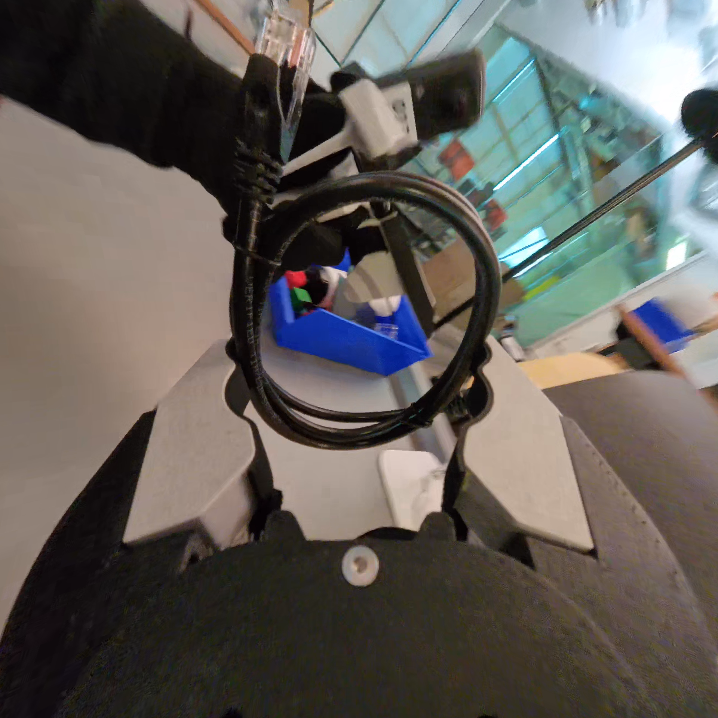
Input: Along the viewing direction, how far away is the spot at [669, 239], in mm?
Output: approximately 3402 mm
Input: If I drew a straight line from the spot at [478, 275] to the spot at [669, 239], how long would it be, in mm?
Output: approximately 4966 mm
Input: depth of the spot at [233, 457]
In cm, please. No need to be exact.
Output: approximately 7 cm
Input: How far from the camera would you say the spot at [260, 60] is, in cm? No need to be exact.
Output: approximately 8 cm
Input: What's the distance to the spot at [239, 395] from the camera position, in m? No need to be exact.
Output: approximately 0.10 m
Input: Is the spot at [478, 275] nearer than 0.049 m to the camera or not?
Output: nope
